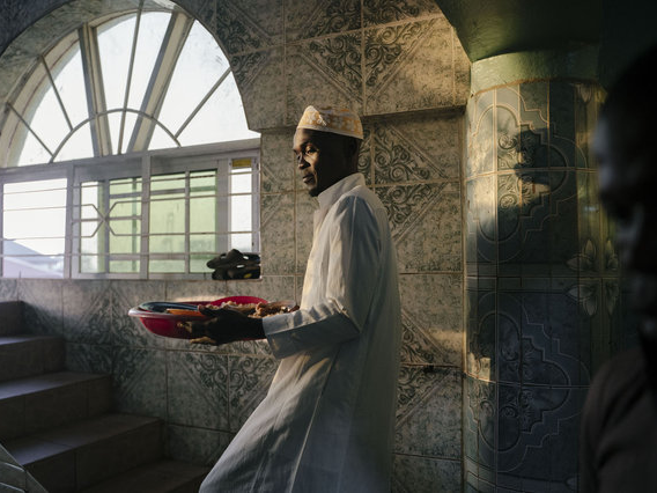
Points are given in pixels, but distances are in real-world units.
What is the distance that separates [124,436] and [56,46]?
3.69 meters

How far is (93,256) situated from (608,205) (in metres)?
4.95

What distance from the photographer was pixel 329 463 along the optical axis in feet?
5.51

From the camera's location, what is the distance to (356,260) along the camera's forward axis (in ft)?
5.57

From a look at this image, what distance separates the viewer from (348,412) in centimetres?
171

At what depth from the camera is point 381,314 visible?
182 centimetres

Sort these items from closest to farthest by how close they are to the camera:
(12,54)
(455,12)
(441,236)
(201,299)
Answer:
(455,12), (441,236), (201,299), (12,54)

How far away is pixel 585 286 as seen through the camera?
7.41 feet

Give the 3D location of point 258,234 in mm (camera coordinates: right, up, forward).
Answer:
(-534, 92, 4001)

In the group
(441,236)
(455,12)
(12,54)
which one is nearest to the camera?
(455,12)

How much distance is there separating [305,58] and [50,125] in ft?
10.2

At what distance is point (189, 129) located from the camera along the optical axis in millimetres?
4273

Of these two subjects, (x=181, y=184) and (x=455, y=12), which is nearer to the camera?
(x=455, y=12)

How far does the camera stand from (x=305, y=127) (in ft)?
6.76

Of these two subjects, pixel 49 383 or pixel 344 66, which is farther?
pixel 49 383

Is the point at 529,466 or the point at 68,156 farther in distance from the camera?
the point at 68,156

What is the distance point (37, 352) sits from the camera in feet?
13.7

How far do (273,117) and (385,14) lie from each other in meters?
0.92

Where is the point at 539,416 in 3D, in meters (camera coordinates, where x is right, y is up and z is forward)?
(0.91, -0.73, 2.29)

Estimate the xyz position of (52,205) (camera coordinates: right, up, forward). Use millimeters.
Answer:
(-2637, 392, 4990)

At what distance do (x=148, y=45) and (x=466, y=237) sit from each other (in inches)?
131

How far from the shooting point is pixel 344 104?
10.5ft

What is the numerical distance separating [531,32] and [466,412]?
1.85 meters
